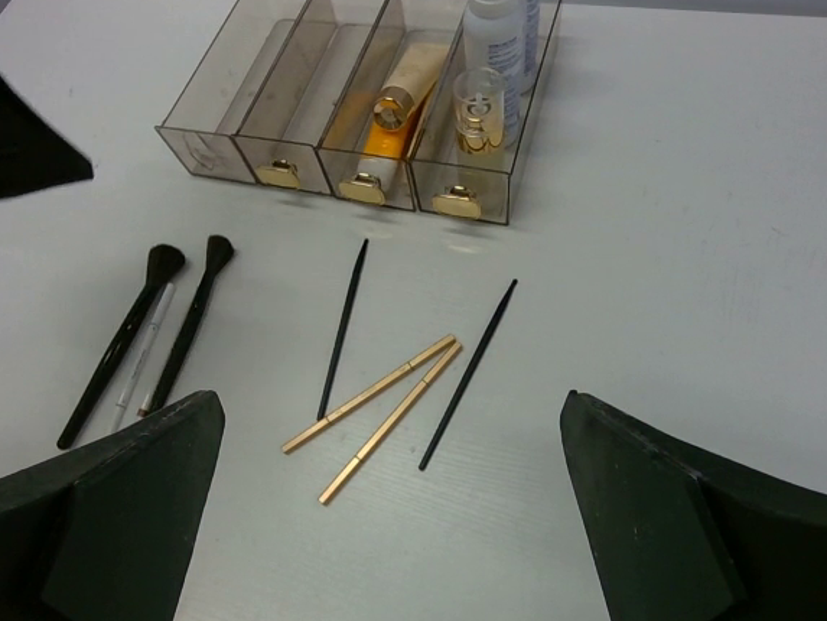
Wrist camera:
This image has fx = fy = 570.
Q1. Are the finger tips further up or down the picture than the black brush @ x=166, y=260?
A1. down

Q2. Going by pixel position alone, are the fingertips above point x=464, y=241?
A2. no

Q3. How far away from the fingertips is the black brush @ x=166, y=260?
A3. 41.2 cm

